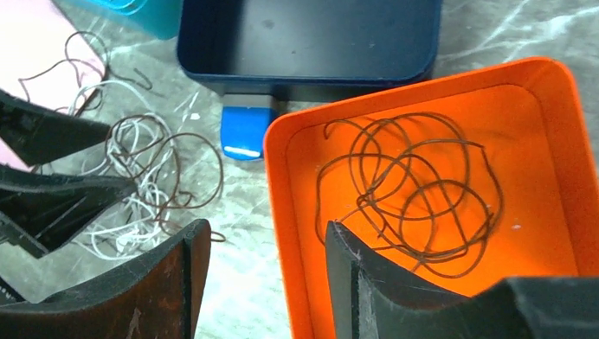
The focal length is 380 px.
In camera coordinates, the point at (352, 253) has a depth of ten centimetres.
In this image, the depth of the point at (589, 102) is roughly twenty-six centimetres.
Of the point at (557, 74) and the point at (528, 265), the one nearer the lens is the point at (557, 74).
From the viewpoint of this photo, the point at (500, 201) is twenty-six centimetres away.
